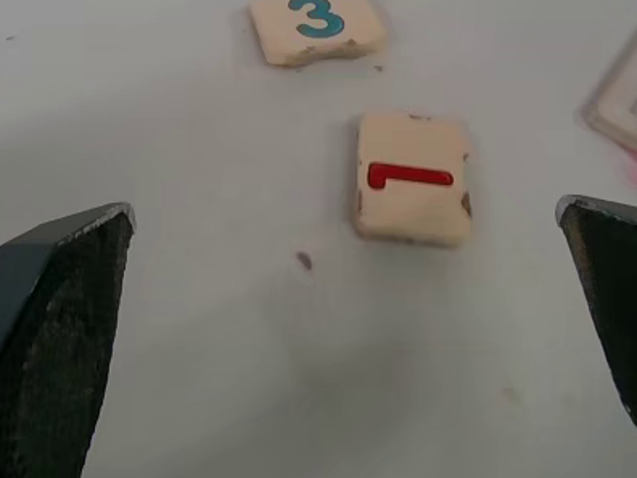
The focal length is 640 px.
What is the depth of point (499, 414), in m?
0.122
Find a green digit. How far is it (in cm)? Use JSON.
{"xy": [324, 10], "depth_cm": 19.0}
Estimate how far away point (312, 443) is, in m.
0.117
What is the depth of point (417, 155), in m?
0.161
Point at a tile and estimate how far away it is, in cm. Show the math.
Pixel: (412, 195)
Edges: (358, 175), (464, 181)
Size in pixels = √((464 - 358)² + (181 - 175)²) = 106 px
Actual size ≈ 2.6 cm
Distance from the camera = focal length × actual size / size in pixels = 640 × 2.6 / 106 = 15.7 cm
